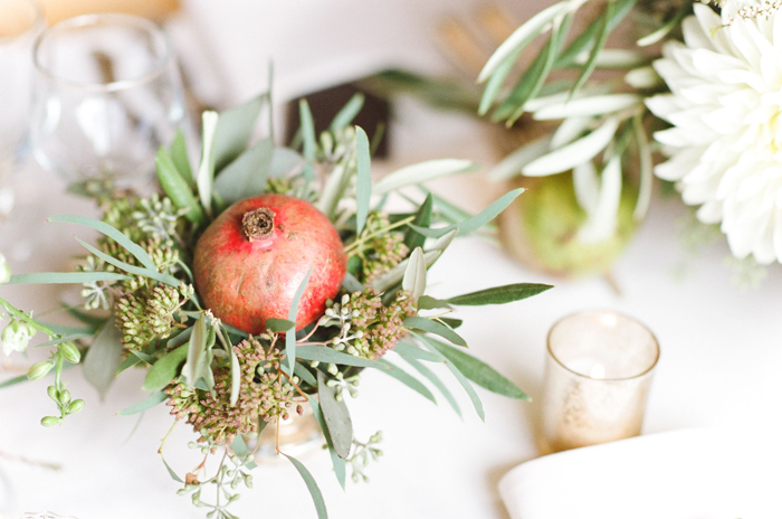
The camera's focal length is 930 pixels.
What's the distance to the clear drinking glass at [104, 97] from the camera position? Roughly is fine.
25 in
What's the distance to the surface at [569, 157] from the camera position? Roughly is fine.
22 in
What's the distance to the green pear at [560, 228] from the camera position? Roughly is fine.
24 in
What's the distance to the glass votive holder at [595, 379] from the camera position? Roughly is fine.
18 in
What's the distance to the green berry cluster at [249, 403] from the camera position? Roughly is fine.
16 in
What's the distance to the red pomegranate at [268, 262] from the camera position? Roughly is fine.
17 in
